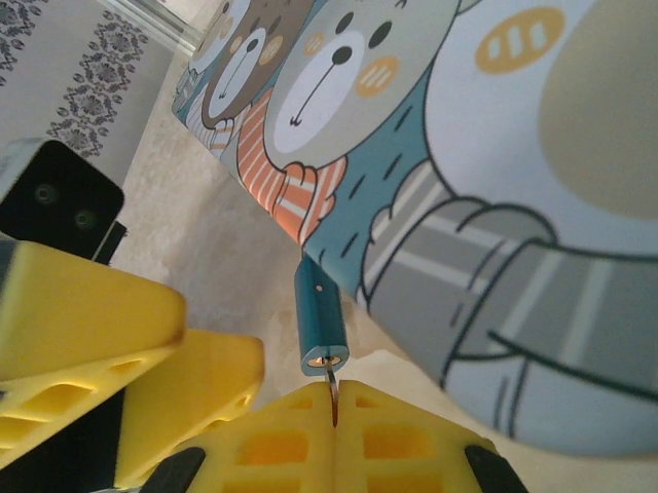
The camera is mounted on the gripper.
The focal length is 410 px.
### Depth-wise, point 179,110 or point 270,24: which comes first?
It looks like point 270,24 is nearer.

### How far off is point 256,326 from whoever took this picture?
0.192 m or so.

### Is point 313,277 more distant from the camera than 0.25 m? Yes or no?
no

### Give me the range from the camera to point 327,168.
Approximately 0.062 m.

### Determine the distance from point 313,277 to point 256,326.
approx 0.095 m

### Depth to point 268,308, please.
0.189 m.

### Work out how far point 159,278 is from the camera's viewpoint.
Roughly 0.316 m.

